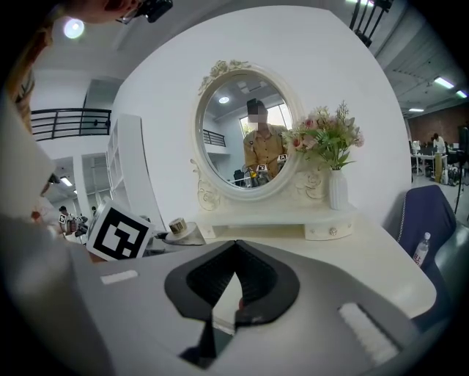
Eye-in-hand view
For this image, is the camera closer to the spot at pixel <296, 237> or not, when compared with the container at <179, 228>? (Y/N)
N
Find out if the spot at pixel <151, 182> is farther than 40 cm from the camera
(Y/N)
Y
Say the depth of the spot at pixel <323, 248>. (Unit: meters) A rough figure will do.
Roughly 0.25 m from the viewpoint.
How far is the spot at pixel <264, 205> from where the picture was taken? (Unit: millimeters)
The spot at pixel <264, 205> sits about 467 mm away.
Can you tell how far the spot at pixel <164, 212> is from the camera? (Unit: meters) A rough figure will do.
Looks like 0.87 m.
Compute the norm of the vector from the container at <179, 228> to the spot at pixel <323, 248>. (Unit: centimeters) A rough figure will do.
39 cm
